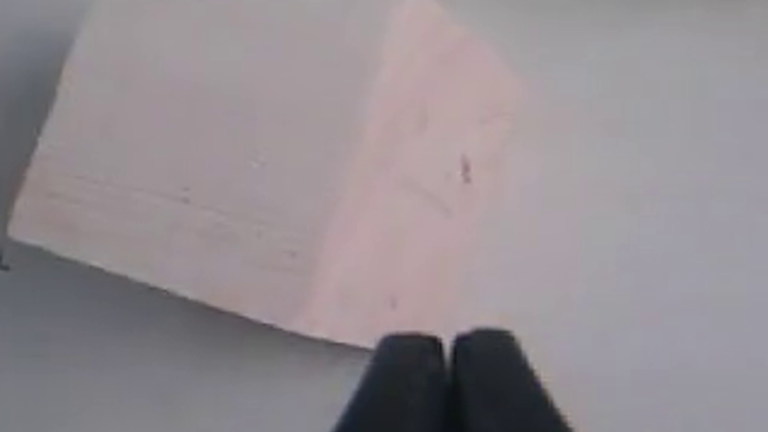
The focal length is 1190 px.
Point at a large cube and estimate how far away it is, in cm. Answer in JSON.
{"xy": [274, 138], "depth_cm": 25.6}
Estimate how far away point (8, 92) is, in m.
0.39
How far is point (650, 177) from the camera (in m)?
0.30
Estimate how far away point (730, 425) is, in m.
0.28
